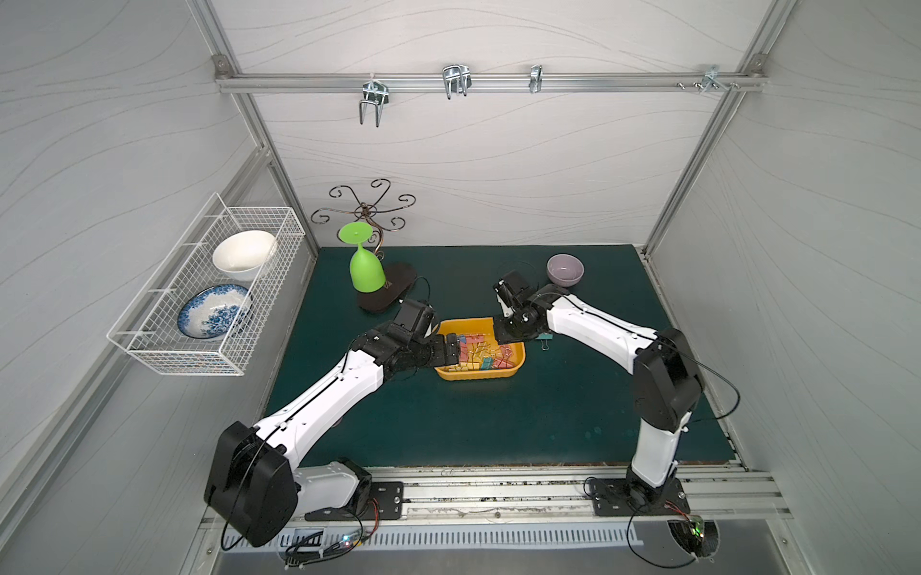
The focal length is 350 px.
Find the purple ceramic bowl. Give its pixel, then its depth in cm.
(564, 270), 114.9 cm
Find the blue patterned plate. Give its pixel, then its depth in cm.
(210, 311), 65.9 cm
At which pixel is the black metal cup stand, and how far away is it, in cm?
(399, 277), 113.9 cm
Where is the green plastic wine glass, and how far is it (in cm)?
(368, 274), 87.0 cm
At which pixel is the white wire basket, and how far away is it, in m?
(214, 298), 0.655 m
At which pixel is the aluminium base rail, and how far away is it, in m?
(501, 498), 0.760 m
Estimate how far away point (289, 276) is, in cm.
74.7
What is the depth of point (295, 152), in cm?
97.8
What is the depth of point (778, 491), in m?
0.772
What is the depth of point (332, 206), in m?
0.890
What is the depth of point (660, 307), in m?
1.100
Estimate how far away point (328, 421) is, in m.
0.481
